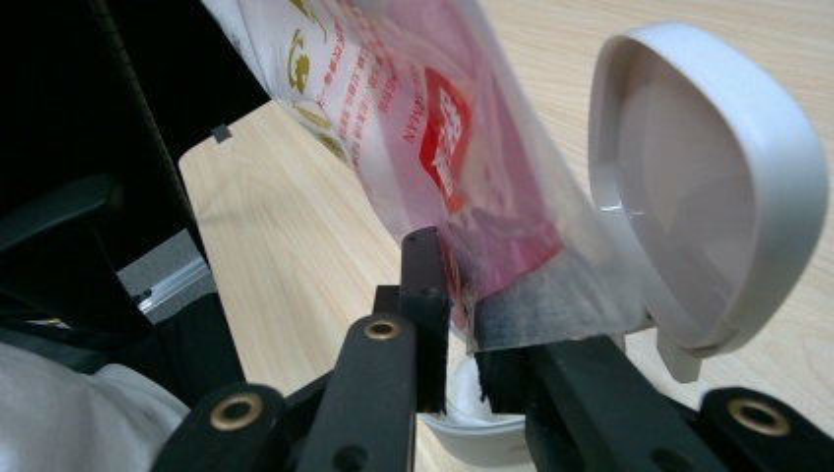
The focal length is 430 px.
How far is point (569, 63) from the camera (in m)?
0.419
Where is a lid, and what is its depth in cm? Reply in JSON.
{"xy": [734, 132], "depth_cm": 7.5}
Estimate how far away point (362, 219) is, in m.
0.362
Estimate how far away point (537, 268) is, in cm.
7.3
